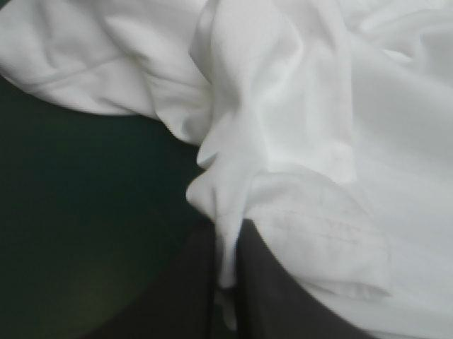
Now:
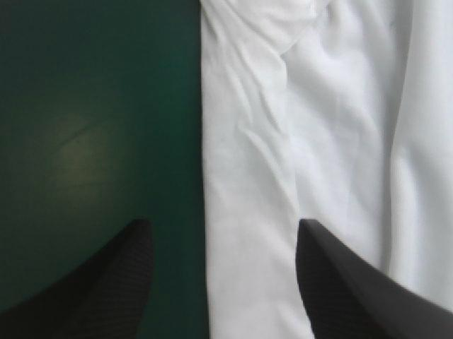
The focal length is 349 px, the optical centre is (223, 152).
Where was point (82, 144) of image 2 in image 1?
out of view
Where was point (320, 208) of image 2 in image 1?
out of view
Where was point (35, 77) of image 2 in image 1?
out of view
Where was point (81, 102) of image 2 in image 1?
out of view
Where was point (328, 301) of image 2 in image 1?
on the gripper
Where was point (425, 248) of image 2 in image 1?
out of view
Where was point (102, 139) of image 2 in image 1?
out of view
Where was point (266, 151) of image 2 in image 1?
out of view
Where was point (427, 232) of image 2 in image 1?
out of view
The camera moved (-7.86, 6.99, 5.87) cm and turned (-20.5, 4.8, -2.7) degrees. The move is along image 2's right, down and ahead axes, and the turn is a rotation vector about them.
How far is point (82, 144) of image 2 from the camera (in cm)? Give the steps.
Match in image 1: out of view, so can't triangulate
Estimated depth ≈ 18.6 cm
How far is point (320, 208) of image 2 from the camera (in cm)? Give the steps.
Match in image 1: out of view, so can't triangulate
Estimated depth ≈ 19.0 cm
